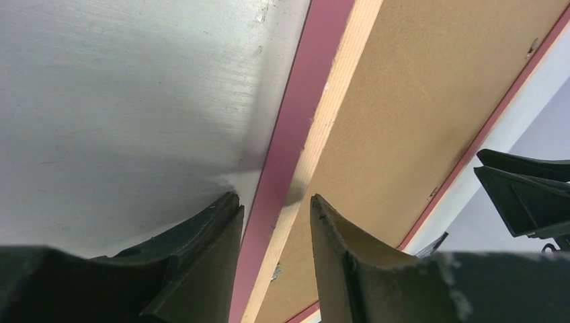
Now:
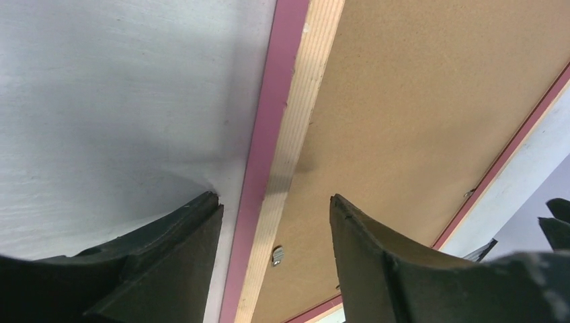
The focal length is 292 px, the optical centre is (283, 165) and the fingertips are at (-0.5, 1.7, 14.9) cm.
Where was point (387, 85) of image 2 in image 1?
[377, 118]
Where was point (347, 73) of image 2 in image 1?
[347, 113]
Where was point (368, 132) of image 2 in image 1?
[358, 157]
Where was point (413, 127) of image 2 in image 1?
[393, 149]
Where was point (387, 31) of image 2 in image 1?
[382, 76]
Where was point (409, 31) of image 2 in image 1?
[398, 74]
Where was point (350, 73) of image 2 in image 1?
[350, 112]
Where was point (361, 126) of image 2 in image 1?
[354, 153]
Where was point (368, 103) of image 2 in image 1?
[361, 134]
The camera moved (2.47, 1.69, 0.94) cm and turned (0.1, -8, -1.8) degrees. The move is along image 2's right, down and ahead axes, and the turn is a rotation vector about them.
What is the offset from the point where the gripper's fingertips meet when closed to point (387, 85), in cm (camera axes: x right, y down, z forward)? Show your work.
Match in image 1: (377, 118)
Lens distortion: small
Corrected for the turn = (377, 118) rotated by (-0.1, 8, 1.8) degrees = (426, 120)
Parallax in x = 426 − 387 = 39 px
Pixels from centre = 426 − 283 = 143 px
Depth = (focal length × move right − pixels from centre × move ahead) ÷ parallax = (292 × 2.47 − 143 × 0.94) ÷ 39 = (721.24 − 134.42) ÷ 39 = 586.82 ÷ 39 = 15.0 cm
Right of the camera = (x − centre x) × depth ÷ focal length = (387 − 283) × 15.0 ÷ 292 = 5.3 cm
Down from the camera = (y − centre y) × depth ÷ focal length = (85 − 165) × 15.0 ÷ 292 = -4.1 cm
From the fingertips = (right, down, depth) − fingertips = (5.3, -4.1, 15.0) − (-0.5, 1.7, 14.9) = (5.8, -5.8, 0.1) cm
Between the fingers? no
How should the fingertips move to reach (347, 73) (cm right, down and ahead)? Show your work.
Match in image 1: (347, 113)
Lens distortion: small
Corrected for the turn = (347, 113) rotated by (-0.1, 8, 1.8) degrees = (393, 114)
Parallax in x = 393 − 347 = 46 px
Pixels from centre = 393 − 283 = 110 px
Depth = (focal length × move right − pixels from centre × move ahead) ÷ parallax = (292 × 2.47 − 110 × 0.94) ÷ 46 = (721.24 − 103.4) ÷ 46 = 617.84 ÷ 46 = 13.4 cm
Right of the camera = (x − centre x) × depth ÷ focal length = (347 − 283) × 13.4 ÷ 292 = 2.9 cm
Down from the camera = (y − centre y) × depth ÷ focal length = (73 − 165) × 13.4 ÷ 292 = -4.2 cm
From the fingertips = (right, down, depth) − fingertips = (2.9, -4.2, 13.4) − (-0.5, 1.7, 14.9) = (3.4, -5.9, -1.5) cm
Between the fingers? no
